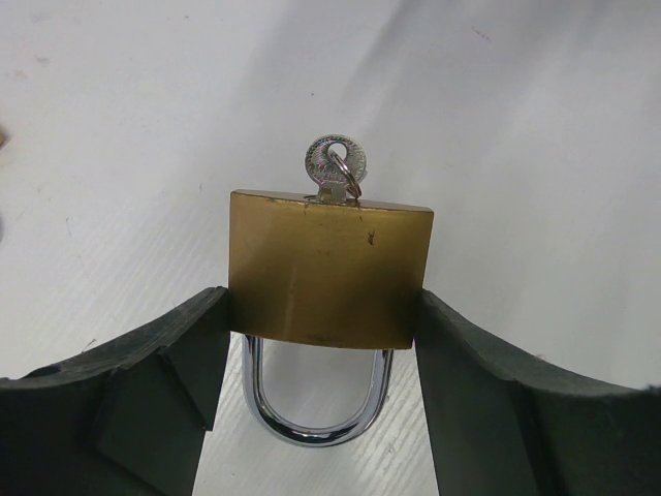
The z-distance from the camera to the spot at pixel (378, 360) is 14.8 centimetres.
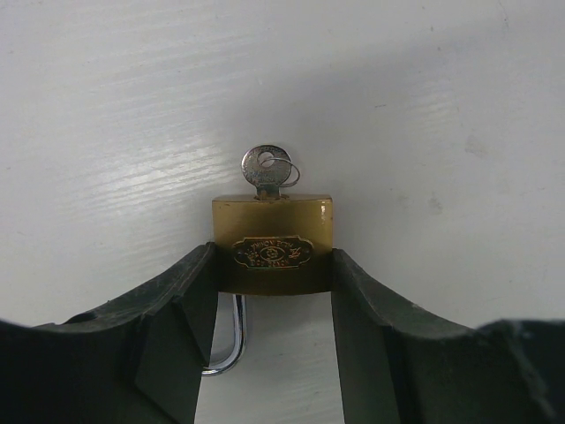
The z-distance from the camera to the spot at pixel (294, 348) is 16.2 centimetres.
